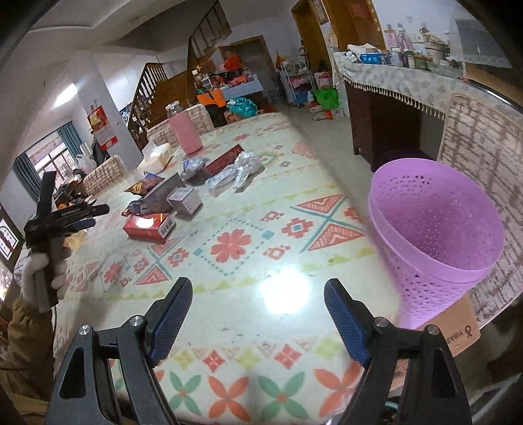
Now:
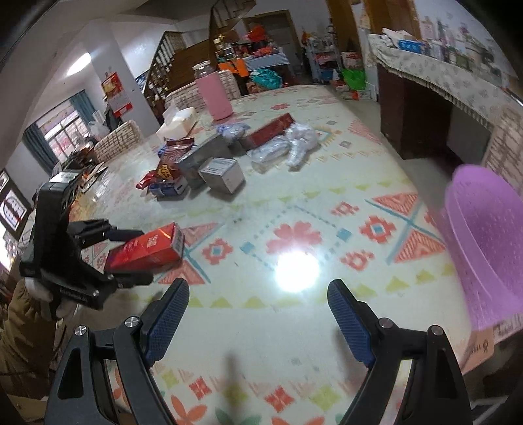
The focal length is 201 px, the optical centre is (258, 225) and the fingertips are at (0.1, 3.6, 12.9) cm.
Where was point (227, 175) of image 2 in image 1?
[186, 200]
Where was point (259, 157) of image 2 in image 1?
[213, 184]
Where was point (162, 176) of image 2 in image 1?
[140, 205]
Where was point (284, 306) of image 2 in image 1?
[219, 289]
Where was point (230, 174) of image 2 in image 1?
[189, 199]
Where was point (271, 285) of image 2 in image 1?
[211, 276]
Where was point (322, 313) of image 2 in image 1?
[244, 292]
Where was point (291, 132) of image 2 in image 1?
[238, 161]
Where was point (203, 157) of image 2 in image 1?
[170, 187]
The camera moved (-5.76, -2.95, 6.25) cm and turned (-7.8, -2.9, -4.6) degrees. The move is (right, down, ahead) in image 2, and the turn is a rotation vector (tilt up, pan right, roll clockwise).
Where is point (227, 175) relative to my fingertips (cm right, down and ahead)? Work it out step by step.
Match in image 1: (186, 200)
Lens distortion: too large to triangulate
Estimated depth ≈ 25.3 cm
Right of the camera ≈ -4.0 cm
Down from the camera ≈ -6.5 cm
From the fingertips = (right, down, depth) − fingertips = (-4.0, -6.5, 25.3) − (0.1, 3.6, 12.9) = (-4.1, -10.1, 12.4) cm
Would the fingertips close on that exact spot? no
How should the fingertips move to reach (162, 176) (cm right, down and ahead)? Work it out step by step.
Match in image 1: (140, 205)
Lens distortion: too large to triangulate
Estimated depth ≈ 30.5 cm
Right of the camera ≈ -16.2 cm
Down from the camera ≈ -8.3 cm
From the fingertips = (right, down, depth) − fingertips = (-16.2, -8.3, 30.5) − (0.1, 3.6, 12.9) = (-16.3, -11.9, 17.6) cm
Would the fingertips close on that exact spot? no
